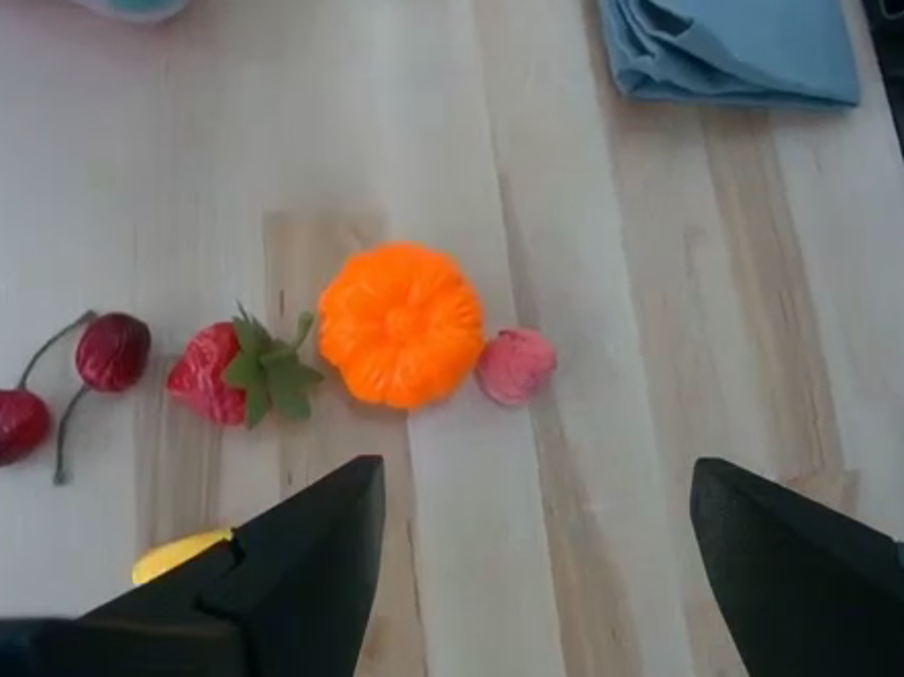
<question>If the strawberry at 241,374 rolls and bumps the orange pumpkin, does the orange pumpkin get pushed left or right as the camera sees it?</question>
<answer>right</answer>
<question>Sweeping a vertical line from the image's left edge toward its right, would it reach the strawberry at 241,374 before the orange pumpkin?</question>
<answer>yes</answer>
